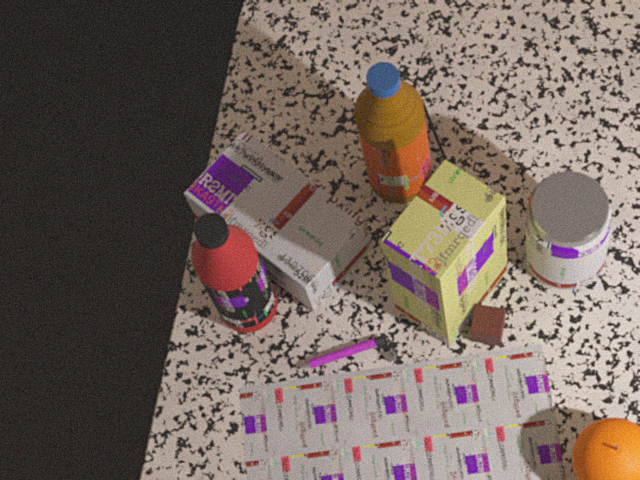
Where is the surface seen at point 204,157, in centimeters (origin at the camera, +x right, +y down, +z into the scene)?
(-21.0, -15.0, 258.0)

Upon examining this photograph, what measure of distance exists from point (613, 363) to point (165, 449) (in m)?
0.438

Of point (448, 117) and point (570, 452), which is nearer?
point (570, 452)

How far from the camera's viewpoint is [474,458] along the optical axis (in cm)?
133.3

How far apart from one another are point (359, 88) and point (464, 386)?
1.141 feet

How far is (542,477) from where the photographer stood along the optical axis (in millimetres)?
1317

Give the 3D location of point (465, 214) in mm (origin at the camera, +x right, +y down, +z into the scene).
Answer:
(127, -22, 1243)

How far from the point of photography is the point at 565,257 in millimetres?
1306

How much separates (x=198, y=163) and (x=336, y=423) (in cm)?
127.6

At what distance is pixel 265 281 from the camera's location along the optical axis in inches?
53.32

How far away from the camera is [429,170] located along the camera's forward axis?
142.9 cm

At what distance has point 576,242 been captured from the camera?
4.205 ft

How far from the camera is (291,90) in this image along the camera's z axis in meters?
1.516

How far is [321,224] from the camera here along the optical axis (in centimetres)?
137.7

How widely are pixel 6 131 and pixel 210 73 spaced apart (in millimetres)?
397

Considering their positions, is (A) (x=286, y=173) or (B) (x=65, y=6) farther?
(B) (x=65, y=6)

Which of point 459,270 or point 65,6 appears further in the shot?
point 65,6
